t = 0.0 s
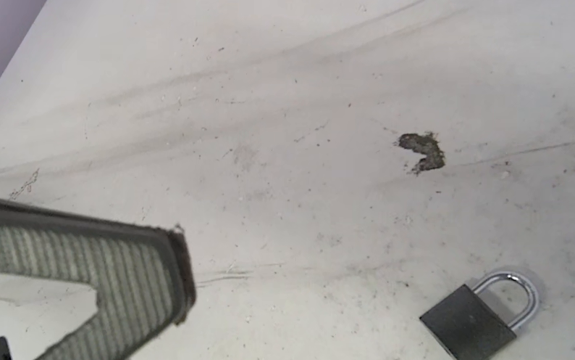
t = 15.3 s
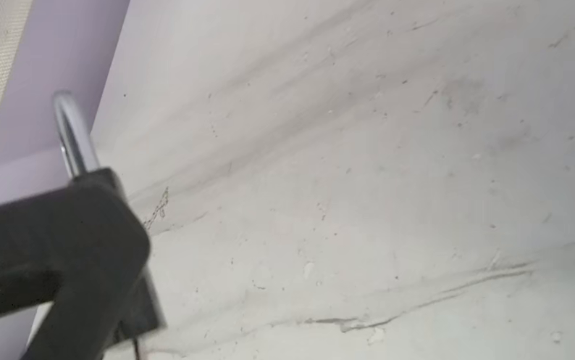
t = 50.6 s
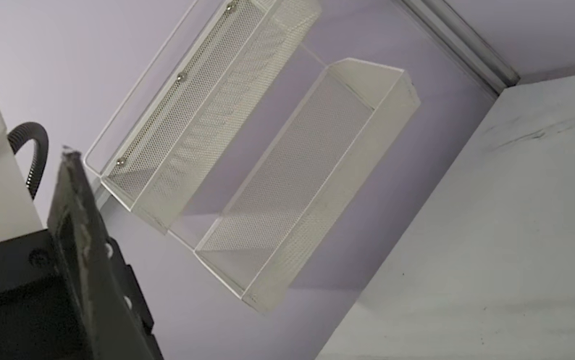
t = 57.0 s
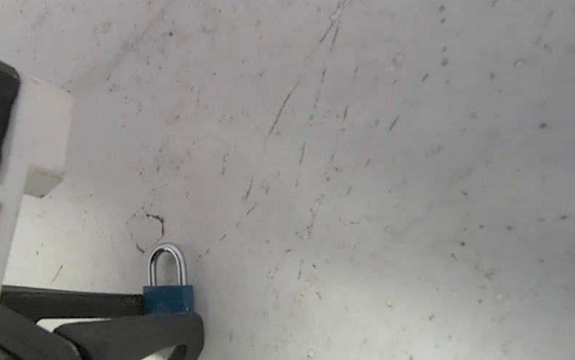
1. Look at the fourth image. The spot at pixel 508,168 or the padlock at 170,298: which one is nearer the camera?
The spot at pixel 508,168 is closer.
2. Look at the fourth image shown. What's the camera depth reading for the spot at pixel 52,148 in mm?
Maybe 126 mm.
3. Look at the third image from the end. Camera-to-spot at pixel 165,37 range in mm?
That's 495 mm.
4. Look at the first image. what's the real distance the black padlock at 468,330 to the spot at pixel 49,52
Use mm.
Roughly 518 mm.
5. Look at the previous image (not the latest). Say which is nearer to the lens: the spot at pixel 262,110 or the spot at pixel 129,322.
Going with the spot at pixel 129,322.
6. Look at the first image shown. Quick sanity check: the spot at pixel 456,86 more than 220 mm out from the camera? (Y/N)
Y.
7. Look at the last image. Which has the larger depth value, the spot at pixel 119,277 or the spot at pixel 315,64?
The spot at pixel 119,277 is deeper.
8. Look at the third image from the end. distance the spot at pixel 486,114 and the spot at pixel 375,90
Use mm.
My estimate is 65 mm.
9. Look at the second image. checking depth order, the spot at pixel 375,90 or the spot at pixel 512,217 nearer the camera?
The spot at pixel 512,217, I think.
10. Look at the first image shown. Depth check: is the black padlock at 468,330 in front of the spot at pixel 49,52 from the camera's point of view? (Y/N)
Y.
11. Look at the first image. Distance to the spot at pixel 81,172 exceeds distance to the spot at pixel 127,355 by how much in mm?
The spot at pixel 81,172 is farther by 352 mm.
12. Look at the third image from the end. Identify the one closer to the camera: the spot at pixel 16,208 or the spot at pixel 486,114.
The spot at pixel 16,208 is closer.
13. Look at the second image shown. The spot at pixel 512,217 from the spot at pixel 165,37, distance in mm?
It's about 363 mm.
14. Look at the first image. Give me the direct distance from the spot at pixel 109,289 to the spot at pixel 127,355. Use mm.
Close to 13 mm.
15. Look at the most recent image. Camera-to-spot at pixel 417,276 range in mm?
Approximately 175 mm.
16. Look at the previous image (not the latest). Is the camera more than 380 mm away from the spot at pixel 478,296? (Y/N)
Y.
